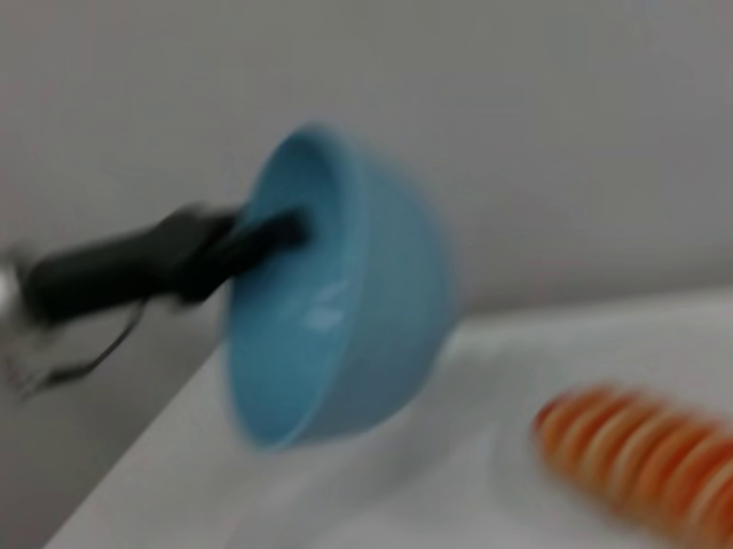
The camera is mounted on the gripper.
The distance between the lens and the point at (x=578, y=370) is 459 mm.
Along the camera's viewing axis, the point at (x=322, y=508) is 494 mm out.
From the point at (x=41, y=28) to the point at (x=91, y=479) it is 844 mm.
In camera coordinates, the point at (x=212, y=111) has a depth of 545 mm.
